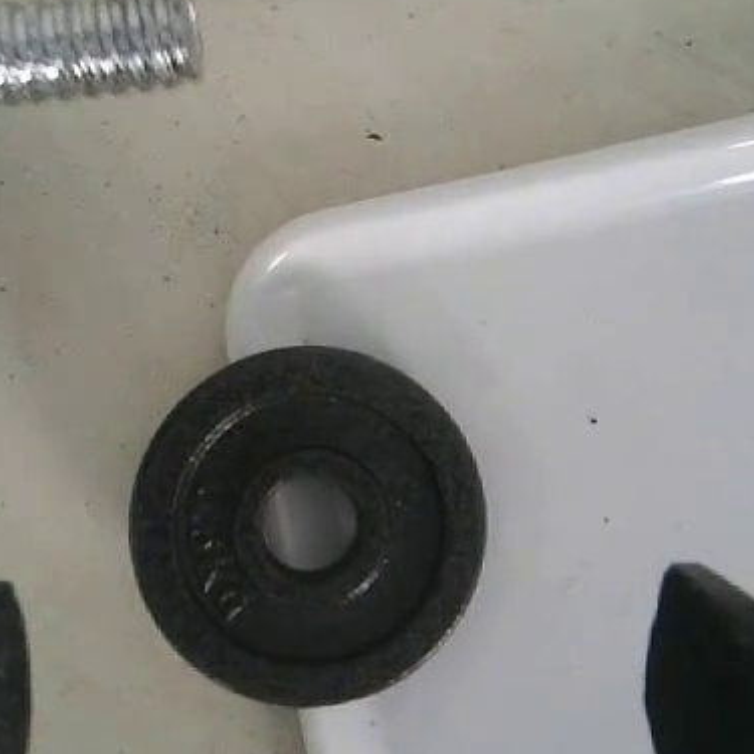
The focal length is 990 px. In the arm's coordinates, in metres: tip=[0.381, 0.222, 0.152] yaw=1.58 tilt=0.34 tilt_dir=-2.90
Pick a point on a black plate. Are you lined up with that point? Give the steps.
Black plate: pixel (306, 525)
Going straight down, the gripper lands at: (368, 491)
Offset right in the image ~ -0.016 m
Offset up in the image ~ -0.010 m
Image right, in the arm's axes = (cos(yaw), sin(yaw)) = (cos(1.58), sin(1.58)) = (-0.009, 1.000)
Image up, in the arm's axes = (-sin(yaw), cos(yaw)) = (-1.000, -0.009)
Move = offset right * image right + offset up * image up = -0.016 * (-0.009, 1.000) + (-0.010) * (-1.000, -0.009) = (0.010, -0.016) m
New position = tip + move = (0.381, 0.222) + (0.010, -0.016) = (0.391, 0.206) m
Distance to move = sqrt(0.010**2 + (-0.016)**2) = 0.019 m
Lined up (within 0.02 m)? 0.019 < 0.02, so yes
